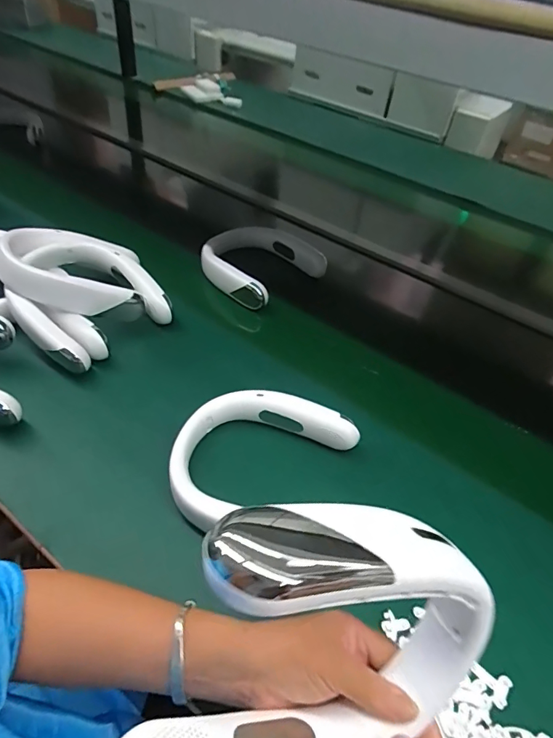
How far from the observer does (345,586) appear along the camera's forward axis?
7.73 inches

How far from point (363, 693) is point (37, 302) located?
1.959ft

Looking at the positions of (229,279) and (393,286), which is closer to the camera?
(229,279)

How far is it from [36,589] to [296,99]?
69.71 inches

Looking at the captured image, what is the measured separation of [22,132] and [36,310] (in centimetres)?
88.0

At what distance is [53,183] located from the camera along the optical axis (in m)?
1.151

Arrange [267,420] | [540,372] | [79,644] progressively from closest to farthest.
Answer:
[79,644] < [267,420] < [540,372]

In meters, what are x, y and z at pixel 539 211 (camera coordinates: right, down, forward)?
(1.230, -0.737, 2.083)

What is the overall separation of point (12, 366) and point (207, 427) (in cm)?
29.8

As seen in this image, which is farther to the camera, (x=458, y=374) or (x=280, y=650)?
(x=458, y=374)

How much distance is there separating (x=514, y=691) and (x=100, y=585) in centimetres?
38.4

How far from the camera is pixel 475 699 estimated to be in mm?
397

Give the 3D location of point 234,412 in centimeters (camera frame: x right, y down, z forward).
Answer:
(-5.4, 5.6, 57.2)

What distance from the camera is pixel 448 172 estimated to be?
6.609 ft

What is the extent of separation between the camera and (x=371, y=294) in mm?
1604

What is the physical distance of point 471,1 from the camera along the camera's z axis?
1.107 feet

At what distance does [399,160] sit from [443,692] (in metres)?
2.020

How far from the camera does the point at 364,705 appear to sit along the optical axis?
0.289 m

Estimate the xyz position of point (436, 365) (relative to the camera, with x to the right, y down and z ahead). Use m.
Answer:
(0.607, -0.013, 1.684)

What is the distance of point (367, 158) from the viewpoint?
192.1cm

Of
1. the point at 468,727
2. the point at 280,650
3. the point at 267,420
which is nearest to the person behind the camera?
the point at 280,650

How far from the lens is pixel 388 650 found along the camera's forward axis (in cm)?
33.0
